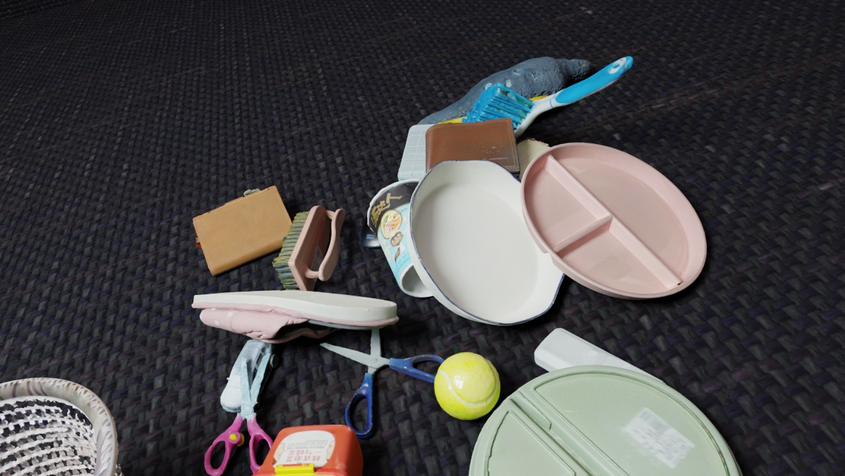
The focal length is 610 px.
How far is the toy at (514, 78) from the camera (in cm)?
101.7
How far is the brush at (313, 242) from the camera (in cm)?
81.7
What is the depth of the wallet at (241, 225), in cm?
87.8
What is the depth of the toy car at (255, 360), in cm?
68.2
